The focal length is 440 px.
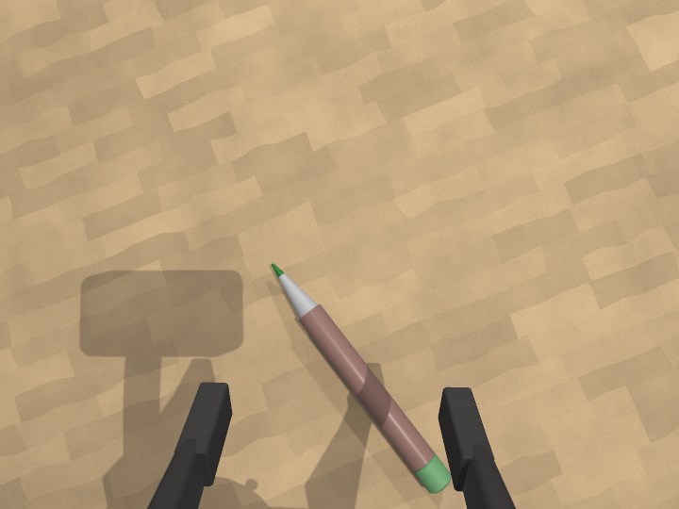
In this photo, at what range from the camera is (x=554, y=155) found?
0.742ft

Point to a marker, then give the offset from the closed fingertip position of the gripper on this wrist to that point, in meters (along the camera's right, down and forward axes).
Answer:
[367, 388], offset (0.014, 0.014, 0.058)

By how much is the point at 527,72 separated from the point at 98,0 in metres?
0.241

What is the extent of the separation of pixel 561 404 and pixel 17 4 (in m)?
0.363

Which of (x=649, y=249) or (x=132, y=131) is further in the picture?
(x=132, y=131)

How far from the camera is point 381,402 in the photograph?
20.3 cm

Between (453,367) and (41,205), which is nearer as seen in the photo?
(453,367)

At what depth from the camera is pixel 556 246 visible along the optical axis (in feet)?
0.722

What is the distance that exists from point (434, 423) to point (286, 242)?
0.115 m

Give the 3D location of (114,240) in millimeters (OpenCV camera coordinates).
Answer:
(-118, -7, 232)

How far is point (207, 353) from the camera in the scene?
8.74 inches

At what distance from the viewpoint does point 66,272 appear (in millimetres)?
231

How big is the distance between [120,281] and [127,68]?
118 mm

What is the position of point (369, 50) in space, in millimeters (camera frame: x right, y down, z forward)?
(16, -110, 238)

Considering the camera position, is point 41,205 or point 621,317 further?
point 41,205

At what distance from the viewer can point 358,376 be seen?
20.4 centimetres

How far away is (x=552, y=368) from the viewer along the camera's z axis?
0.699 feet

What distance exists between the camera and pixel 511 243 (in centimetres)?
22.1
